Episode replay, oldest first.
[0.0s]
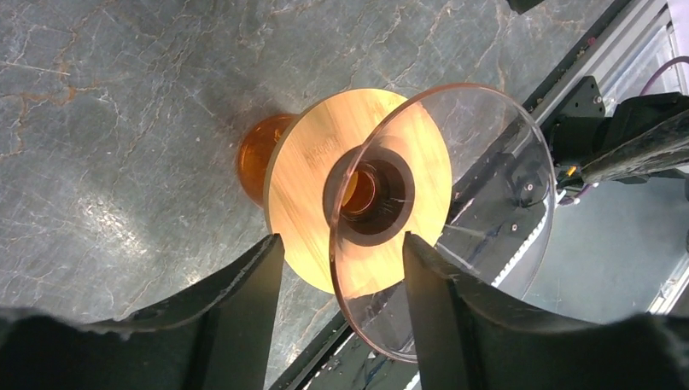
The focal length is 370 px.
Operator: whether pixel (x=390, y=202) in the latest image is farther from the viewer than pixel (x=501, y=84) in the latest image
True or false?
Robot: False
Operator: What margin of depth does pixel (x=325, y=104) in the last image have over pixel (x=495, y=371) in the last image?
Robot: About 130 millimetres
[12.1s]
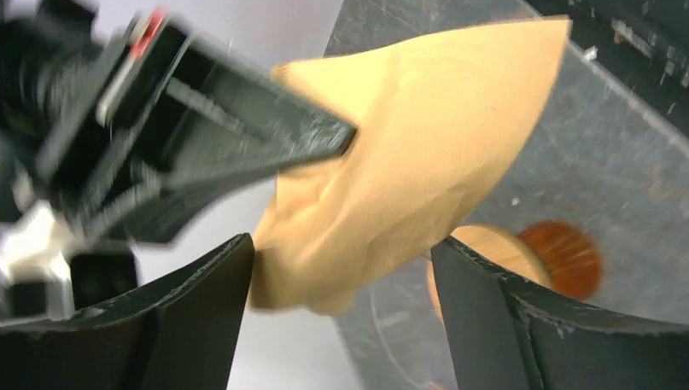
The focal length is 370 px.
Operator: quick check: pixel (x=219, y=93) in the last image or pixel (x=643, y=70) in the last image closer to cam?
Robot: Pixel (x=219, y=93) in the last image
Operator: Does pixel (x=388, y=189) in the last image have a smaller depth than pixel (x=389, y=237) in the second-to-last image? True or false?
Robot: True
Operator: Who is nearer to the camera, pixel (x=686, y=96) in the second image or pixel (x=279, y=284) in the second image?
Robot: Pixel (x=279, y=284) in the second image
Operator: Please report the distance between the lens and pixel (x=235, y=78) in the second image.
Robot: About 159 millimetres
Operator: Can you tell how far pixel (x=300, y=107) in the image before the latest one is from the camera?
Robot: About 330 millimetres
